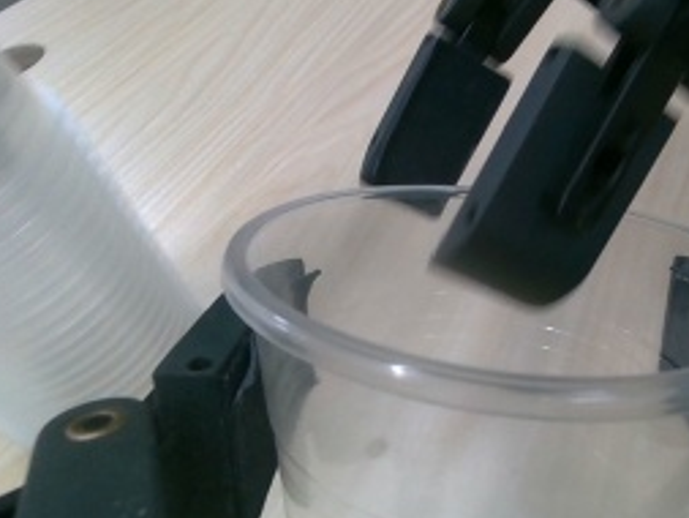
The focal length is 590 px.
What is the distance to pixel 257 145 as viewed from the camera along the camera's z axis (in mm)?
299

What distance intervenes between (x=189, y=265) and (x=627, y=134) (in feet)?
0.647

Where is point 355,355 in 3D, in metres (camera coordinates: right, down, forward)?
(0.001, 0.010, 0.061)

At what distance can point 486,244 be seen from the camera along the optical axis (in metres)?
0.092

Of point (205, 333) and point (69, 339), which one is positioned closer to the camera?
point (205, 333)

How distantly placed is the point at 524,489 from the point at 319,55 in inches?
12.62

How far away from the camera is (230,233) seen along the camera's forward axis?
0.260 metres

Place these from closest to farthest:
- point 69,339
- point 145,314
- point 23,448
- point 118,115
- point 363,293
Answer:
point 363,293 → point 69,339 → point 145,314 → point 23,448 → point 118,115

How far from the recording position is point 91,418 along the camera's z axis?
72mm

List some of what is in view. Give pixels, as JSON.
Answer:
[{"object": "clear cup", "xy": [507, 396]}]

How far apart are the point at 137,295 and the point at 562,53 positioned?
0.144 metres

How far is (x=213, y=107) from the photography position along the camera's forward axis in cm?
33.3

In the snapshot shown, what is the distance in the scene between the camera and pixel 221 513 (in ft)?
0.253

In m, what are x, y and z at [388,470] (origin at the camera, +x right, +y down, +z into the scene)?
(0.005, 0.024, 0.066)

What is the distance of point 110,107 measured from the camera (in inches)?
14.12

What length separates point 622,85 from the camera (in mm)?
85

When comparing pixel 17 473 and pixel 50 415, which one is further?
pixel 17 473

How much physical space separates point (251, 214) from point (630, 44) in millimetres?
201
